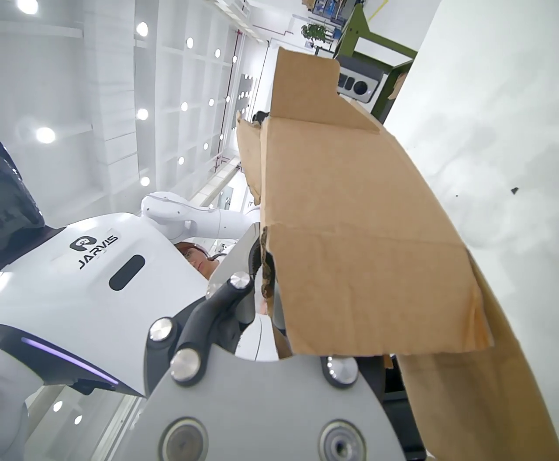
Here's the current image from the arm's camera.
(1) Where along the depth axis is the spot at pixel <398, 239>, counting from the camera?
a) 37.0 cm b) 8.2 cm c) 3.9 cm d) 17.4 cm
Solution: b)
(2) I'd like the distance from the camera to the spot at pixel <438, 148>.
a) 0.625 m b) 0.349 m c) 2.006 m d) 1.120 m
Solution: b)
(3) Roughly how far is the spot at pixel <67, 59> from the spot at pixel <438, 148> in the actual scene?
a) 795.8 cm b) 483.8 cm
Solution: b)
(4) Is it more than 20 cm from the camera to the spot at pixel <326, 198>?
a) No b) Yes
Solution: a)
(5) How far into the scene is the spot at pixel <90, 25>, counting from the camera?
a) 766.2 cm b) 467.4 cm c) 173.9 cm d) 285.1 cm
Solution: d)
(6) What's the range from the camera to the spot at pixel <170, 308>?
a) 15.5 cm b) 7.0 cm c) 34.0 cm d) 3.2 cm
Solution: c)
